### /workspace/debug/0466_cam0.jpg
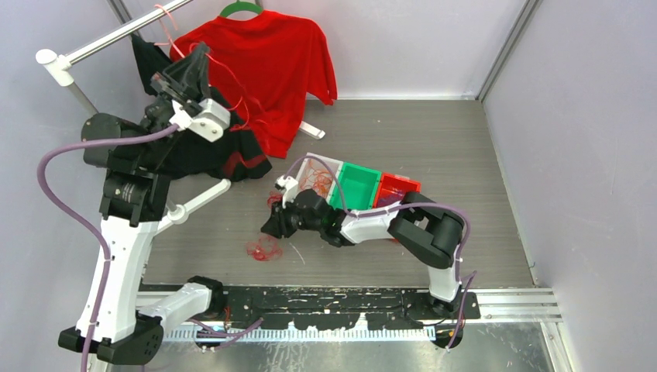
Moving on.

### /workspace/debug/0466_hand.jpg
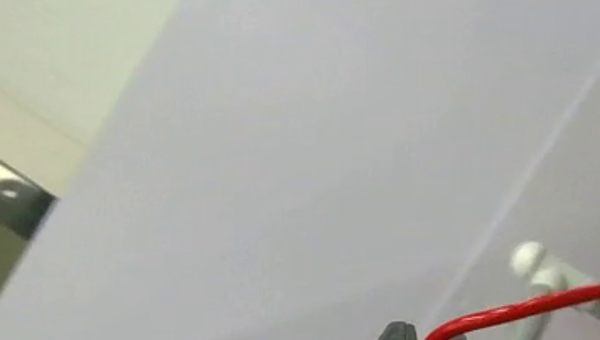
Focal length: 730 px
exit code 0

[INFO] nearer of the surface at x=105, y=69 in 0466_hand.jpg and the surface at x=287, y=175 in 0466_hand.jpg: the surface at x=287, y=175 in 0466_hand.jpg
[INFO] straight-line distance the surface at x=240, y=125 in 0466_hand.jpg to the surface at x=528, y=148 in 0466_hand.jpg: 10in
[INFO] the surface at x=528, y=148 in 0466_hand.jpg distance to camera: 25in
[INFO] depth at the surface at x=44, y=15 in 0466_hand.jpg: 33in
